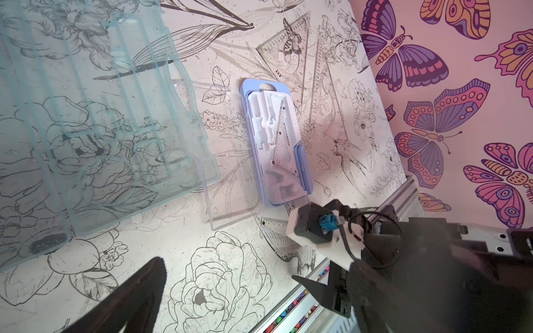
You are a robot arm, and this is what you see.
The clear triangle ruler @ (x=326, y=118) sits 0.418 metres from the camera.
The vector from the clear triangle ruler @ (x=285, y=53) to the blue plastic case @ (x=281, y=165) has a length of 0.222 metres.
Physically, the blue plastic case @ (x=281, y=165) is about 0.204 metres in length.
